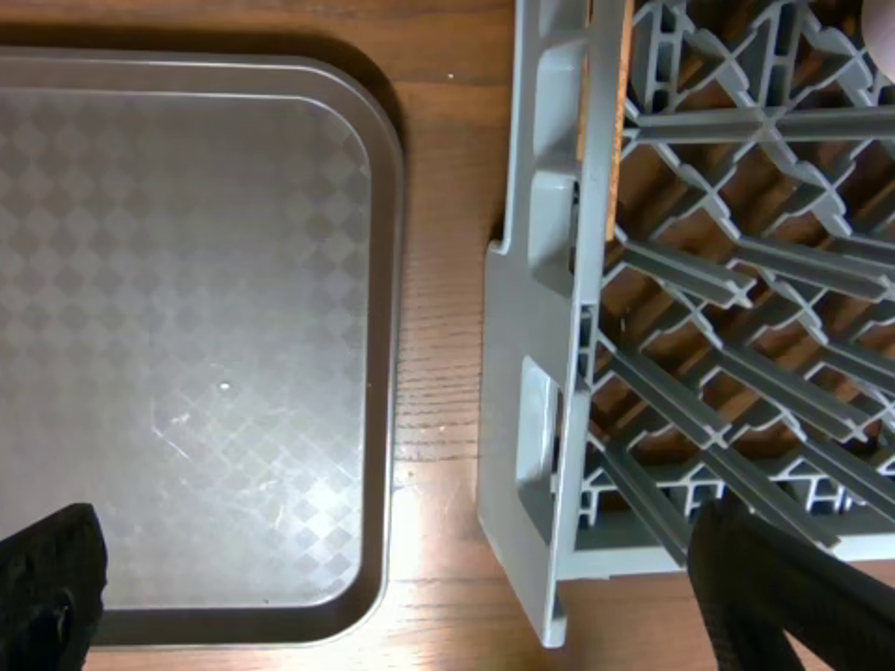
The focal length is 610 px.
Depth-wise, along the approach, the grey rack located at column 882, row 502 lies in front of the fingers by 14 cm.
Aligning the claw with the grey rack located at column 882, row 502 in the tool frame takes 22 cm right and 11 cm down.
